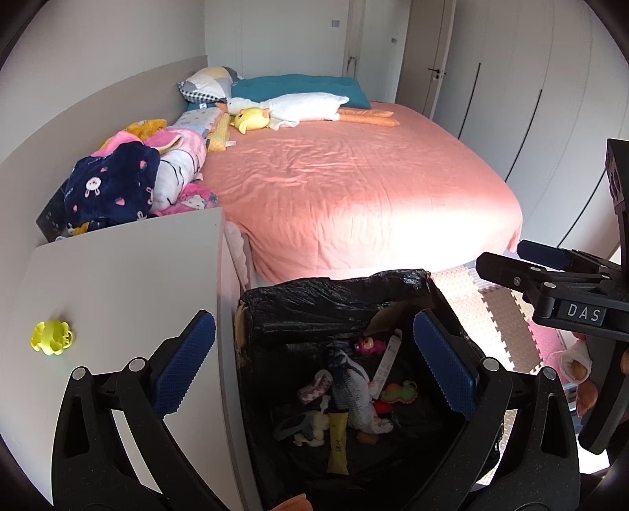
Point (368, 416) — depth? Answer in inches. 13.7
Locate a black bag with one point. (334, 303)
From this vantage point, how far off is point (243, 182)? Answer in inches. 33.7
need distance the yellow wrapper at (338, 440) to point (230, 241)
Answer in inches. 22.0
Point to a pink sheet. (354, 185)
